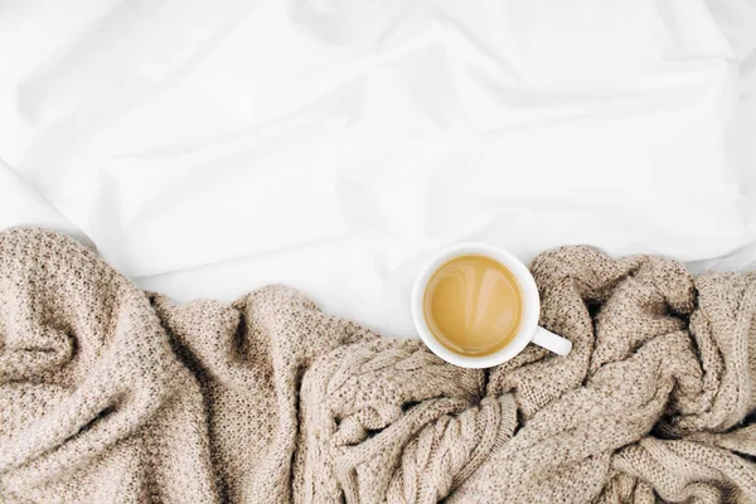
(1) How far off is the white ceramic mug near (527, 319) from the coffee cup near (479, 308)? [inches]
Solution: 1.5 in.
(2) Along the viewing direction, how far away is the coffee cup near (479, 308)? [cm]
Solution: 68.9 cm.
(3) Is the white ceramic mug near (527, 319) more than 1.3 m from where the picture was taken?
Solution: No.
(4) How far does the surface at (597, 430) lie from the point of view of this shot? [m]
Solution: 0.661 m.
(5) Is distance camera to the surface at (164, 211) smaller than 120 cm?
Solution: Yes.
